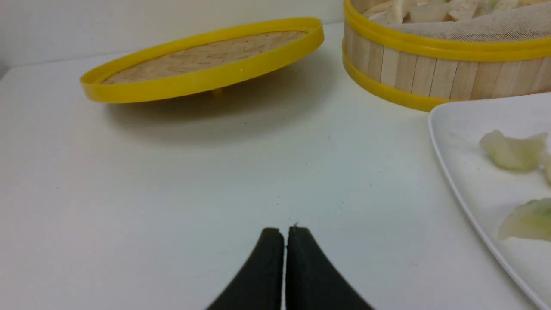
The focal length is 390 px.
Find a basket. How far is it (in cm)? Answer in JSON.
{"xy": [423, 72], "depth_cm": 36.8}
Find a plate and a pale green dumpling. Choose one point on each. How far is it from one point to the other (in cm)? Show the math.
Plate: pixel (492, 190), depth ≈ 30.1 cm
Pale green dumpling: pixel (513, 153), depth ≈ 30.8 cm
Offset in the image plane ≈ 3.5 cm
Depth offset = 30.8 − 30.1 = 0.7 cm
Total distance = √(offset in the image plane² + depth offset²) = √(3.5² + 0.7²) = 3.6 cm
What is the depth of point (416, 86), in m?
0.382
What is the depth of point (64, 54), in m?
0.548
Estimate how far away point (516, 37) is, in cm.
34.0
